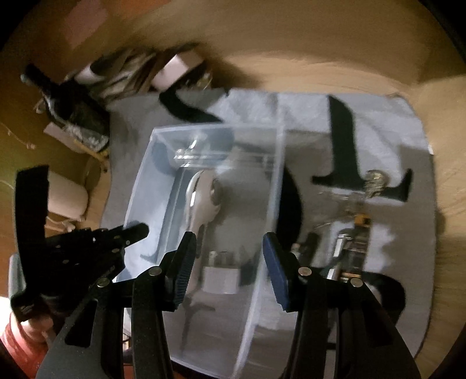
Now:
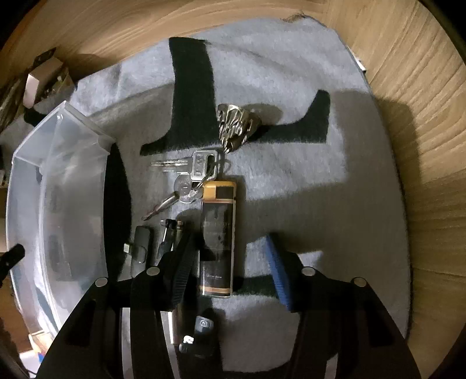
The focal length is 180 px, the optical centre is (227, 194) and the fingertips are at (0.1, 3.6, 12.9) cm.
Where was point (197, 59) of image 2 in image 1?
[347, 123]
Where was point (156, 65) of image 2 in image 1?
[314, 112]
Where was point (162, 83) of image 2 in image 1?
[320, 131]
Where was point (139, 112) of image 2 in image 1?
[305, 148]
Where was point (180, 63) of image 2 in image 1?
[335, 121]
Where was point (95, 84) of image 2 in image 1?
[253, 101]
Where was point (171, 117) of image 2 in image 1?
[331, 162]
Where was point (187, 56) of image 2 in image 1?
[340, 117]
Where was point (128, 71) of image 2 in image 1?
[287, 105]
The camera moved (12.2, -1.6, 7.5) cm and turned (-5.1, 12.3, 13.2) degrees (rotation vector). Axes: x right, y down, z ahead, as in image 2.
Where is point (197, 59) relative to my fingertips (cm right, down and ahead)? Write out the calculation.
Match in image 1: (347, 123)
Lens distortion: too large to triangulate
Estimated depth: about 13.7 cm
Right of the camera: about -2.9 cm
Down from the camera: about -13.2 cm
From the fingertips = (right, down, depth) - fingertips = (-2.9, -13.2, 13.7) - (0.1, 3.6, 12.9) = (-3.0, -16.8, 0.8) cm
Between the fingers? no
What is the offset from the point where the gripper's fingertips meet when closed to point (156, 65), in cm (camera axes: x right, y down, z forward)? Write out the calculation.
Match in image 1: (314, 112)
Lens distortion: too large to triangulate
Estimated depth: about 14.4 cm
Right of the camera: about -7.6 cm
Down from the camera: about -13.8 cm
From the fingertips = (right, down, depth) - fingertips = (-7.6, -13.8, 14.4) - (0.1, 3.6, 12.9) = (-7.7, -17.4, 1.5) cm
Between the fingers? no
